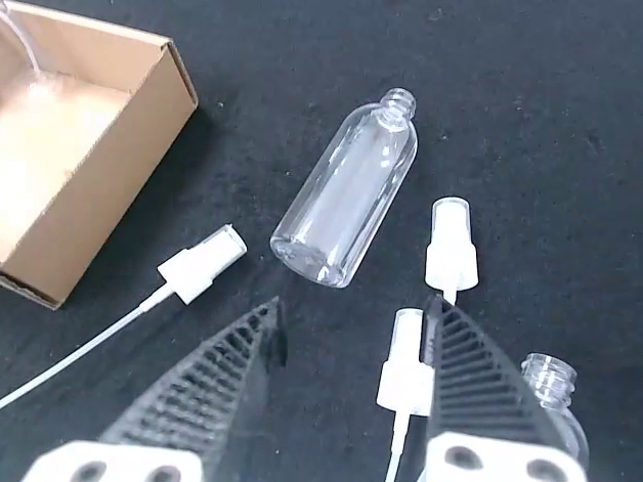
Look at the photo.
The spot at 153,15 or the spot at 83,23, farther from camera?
spot at 153,15
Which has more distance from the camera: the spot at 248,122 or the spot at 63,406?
spot at 248,122
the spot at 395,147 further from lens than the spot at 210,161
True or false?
false
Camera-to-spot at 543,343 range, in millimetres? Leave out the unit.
203
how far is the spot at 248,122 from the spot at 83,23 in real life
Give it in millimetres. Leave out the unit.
101
